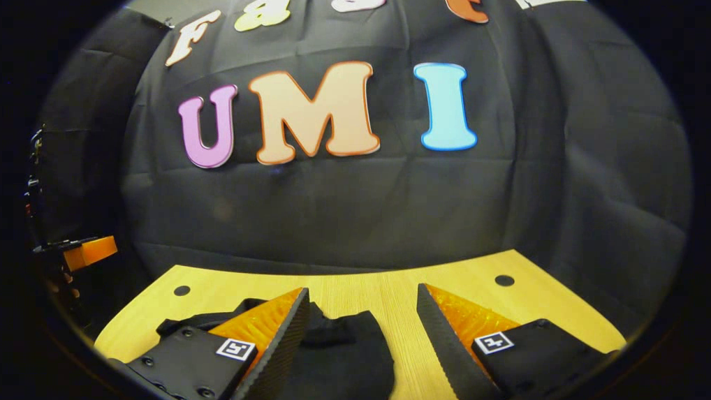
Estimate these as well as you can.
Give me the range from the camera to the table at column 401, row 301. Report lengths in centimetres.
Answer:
Estimated at 45.0cm.
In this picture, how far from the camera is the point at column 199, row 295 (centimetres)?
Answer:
Around 44.2cm.
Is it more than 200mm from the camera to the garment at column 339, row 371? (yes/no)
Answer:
yes
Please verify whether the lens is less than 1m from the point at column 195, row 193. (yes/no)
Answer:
yes
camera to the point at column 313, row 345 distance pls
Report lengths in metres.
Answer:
Depth: 0.301m.
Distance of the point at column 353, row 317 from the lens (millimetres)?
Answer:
403mm or so.
